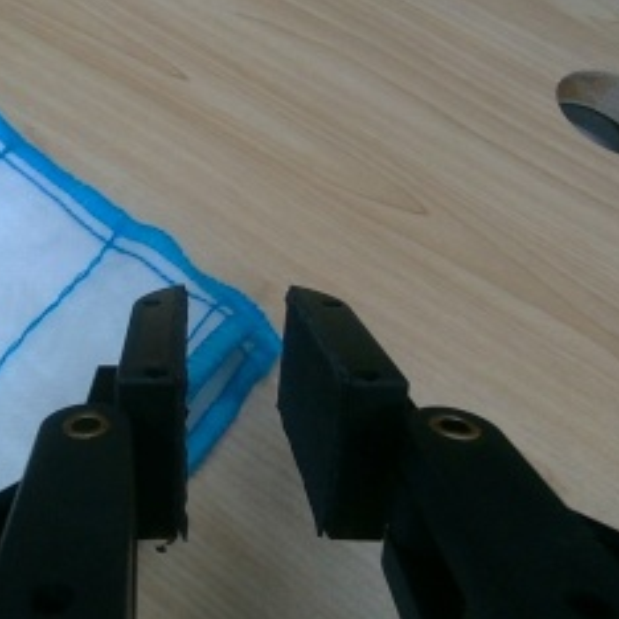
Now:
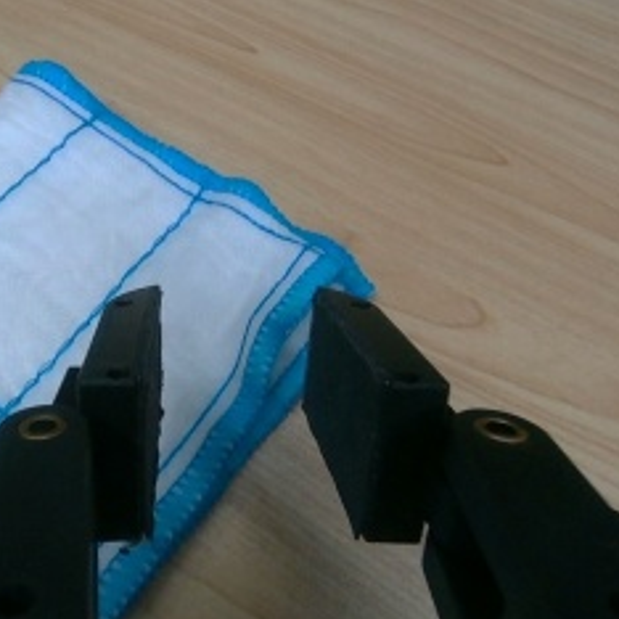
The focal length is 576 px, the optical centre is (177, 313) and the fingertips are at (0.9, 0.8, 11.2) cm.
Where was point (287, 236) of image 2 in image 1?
[195, 294]
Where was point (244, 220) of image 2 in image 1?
[153, 274]
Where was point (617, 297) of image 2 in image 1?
[518, 358]
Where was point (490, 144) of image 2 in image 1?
[412, 192]
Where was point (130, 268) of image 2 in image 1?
[33, 321]
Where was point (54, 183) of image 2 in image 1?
out of view
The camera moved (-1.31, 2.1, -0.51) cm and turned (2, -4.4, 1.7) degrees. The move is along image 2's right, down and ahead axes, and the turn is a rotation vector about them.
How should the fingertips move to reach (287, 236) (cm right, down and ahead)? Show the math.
Match in image 1: (195, 294)
Lens distortion: small
With the camera's turn undone = (195, 294) rotated by (-2, 4.4, -1.7) degrees = (239, 313)
Disparity in y = 313 - 236 = 77 px
Pixels from centre = 313 - 313 = 0 px
Depth = (focal length × move down - pixels from centre × move ahead) / disparity = (576 × 2.1 - 0 × (-0.51)) / 77 = (1209.6 - 0) / 77 = 1209.6 / 77 = 15.7 cm
Right of the camera = (x - centre x) × depth / focal length = (287 - 177) × 15.7 / 576 = 3.0 cm
Down from the camera = (y - centre y) × depth / focal length = (236 - 313) × 15.7 / 576 = -2.1 cm
Offset = (right, down, depth) - fingertips = (3.0, -2.1, 15.7) - (0.9, 0.8, 11.2) = (2.1, -2.9, 4.5) cm
Would the fingertips close on that exact spot? no
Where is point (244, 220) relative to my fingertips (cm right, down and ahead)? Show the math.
Match in image 1: (153, 274)
Lens distortion: small
With the camera's turn undone = (153, 274) rotated by (-2, 4.4, -1.7) degrees = (196, 294)
Disparity in y = 294 - 220 = 74 px
Pixels from centre = 294 - 313 = -19 px
Depth = (focal length × move down - pixels from centre × move ahead) / disparity = (576 × 2.1 - (-19) × (-0.51)) / 74 = (1209.6 - 9.69) / 74 = 1199.91 / 74 = 16.2 cm
Right of the camera = (x - centre x) × depth / focal length = (244 - 177) × 16.2 / 576 = 1.9 cm
Down from the camera = (y - centre y) × depth / focal length = (220 - 313) × 16.2 / 576 = -2.6 cm
Offset = (right, down, depth) - fingertips = (1.9, -2.6, 16.2) - (0.9, 0.8, 11.2) = (1.0, -3.4, 5.0) cm
Would the fingertips close on that exact spot? no
